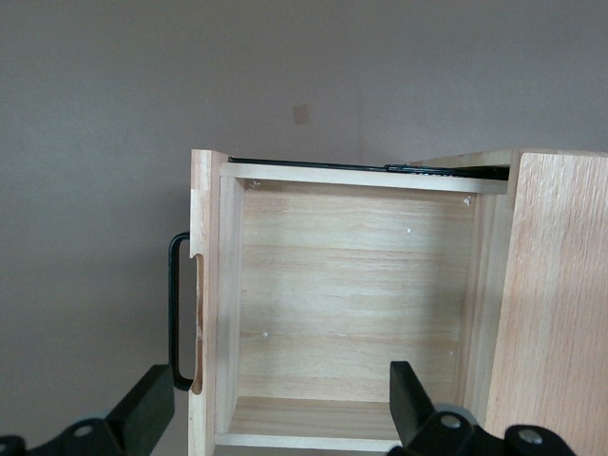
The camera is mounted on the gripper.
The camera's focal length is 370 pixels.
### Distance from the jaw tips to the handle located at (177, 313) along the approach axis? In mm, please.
205 millimetres

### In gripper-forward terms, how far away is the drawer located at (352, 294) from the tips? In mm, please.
256 millimetres

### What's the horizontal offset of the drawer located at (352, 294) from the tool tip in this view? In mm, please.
Right 67 millimetres

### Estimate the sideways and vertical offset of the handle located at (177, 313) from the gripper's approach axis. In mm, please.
Left 119 millimetres and down 64 millimetres

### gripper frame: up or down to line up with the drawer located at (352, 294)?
Down

